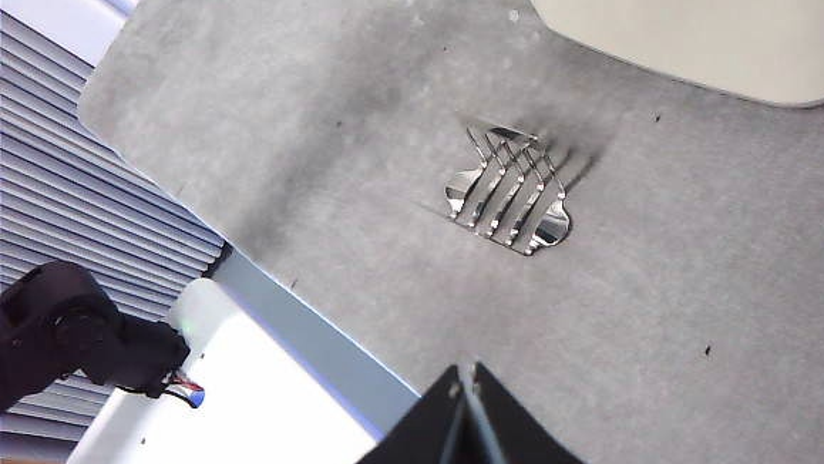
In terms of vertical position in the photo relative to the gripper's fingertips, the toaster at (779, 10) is further up.
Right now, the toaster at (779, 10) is 285 millimetres from the gripper tips.
